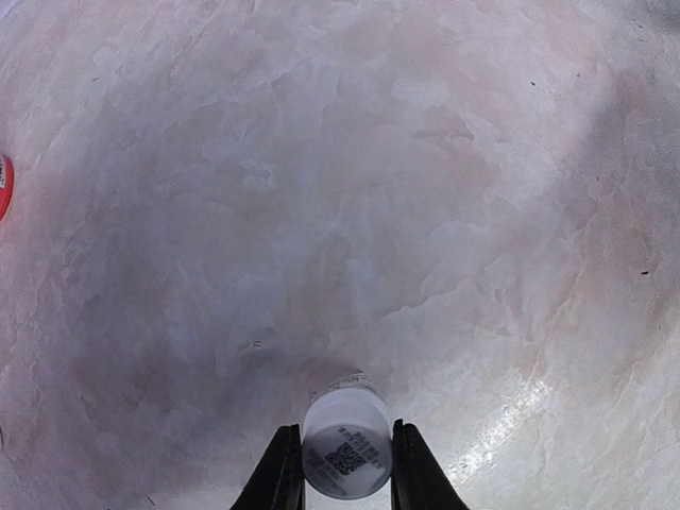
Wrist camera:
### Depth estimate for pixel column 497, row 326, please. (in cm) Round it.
14

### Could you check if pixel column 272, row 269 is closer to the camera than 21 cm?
Yes

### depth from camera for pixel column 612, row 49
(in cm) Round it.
14

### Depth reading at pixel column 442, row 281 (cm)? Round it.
14

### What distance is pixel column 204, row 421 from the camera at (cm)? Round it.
15

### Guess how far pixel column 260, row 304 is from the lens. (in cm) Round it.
15

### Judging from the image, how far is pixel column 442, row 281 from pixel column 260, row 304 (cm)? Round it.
7

